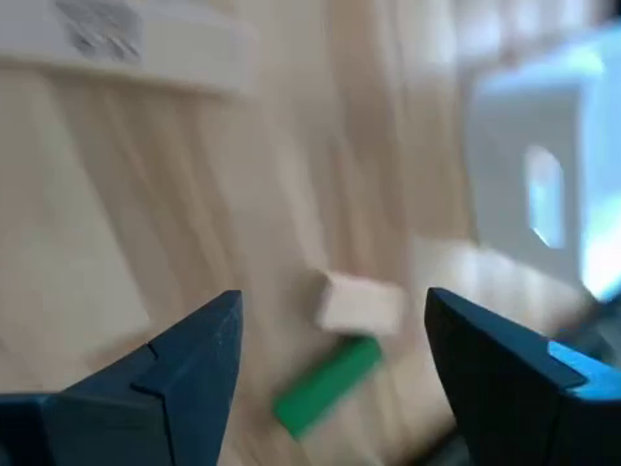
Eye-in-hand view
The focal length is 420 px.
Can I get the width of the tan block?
about 1.3 inches
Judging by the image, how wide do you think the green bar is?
about 1.0 inches
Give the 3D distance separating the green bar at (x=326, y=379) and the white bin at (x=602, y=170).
about 12.3 inches
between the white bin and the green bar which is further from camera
the white bin
